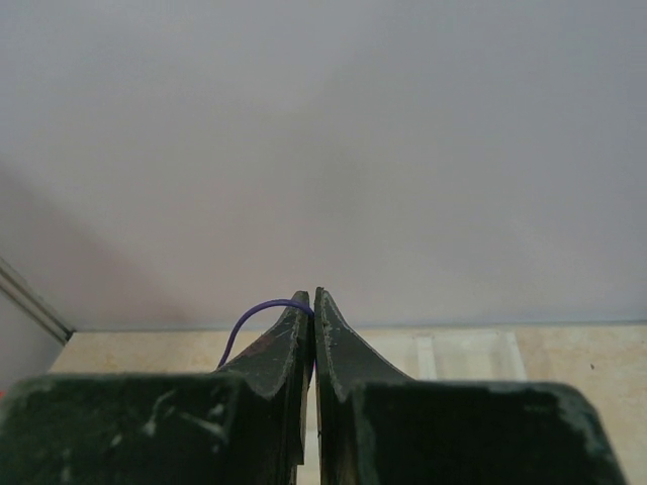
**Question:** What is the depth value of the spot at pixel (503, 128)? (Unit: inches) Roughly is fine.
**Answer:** 17 in from the camera.

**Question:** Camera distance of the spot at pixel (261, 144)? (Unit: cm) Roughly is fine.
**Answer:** Somewhere near 49 cm.

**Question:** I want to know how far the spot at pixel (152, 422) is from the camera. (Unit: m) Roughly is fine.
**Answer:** I'd say 0.03 m.

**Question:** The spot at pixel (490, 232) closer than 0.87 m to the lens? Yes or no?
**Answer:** yes

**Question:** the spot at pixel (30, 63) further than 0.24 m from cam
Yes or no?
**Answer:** yes

